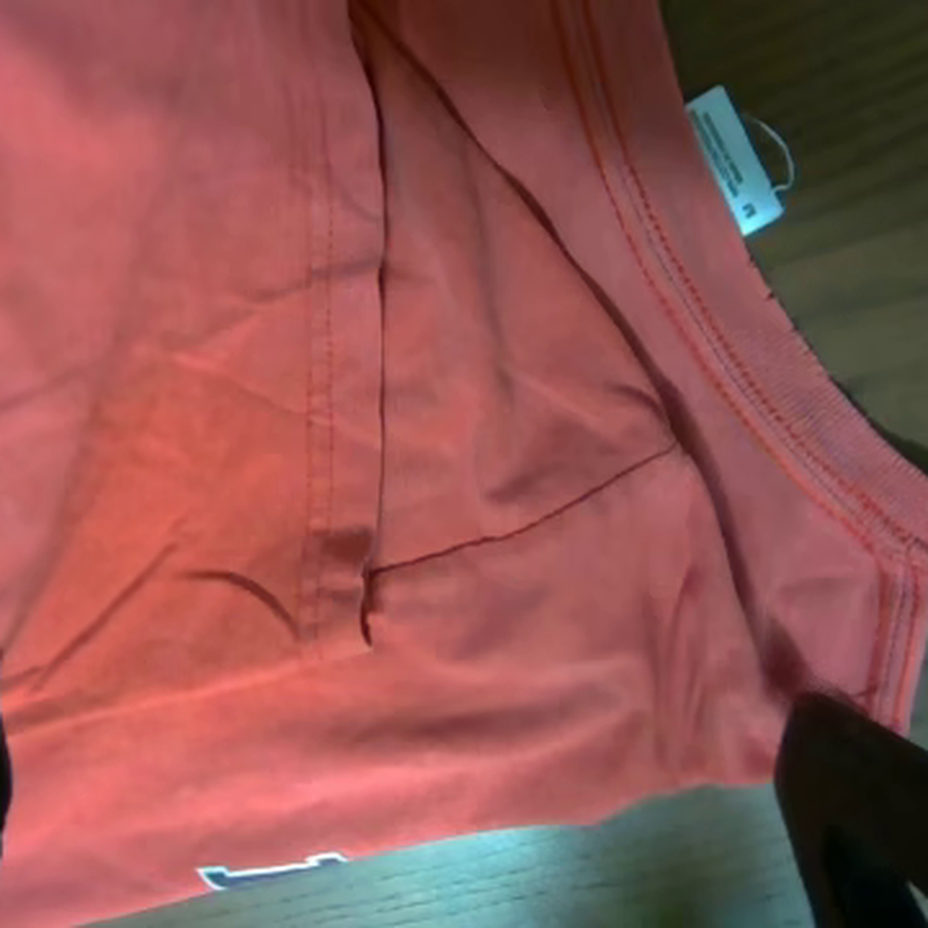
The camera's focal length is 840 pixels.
The horizontal offset in the image from the tool tip to the white label at (723, 140) is 74mm right.
Pointing the TCP at the white label at (723, 140) means moving it in the image up.
Right now, the cloth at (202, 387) is 144mm from the gripper tips.
As far as I can tell, the white label at (723, 140) is 186mm from the camera.
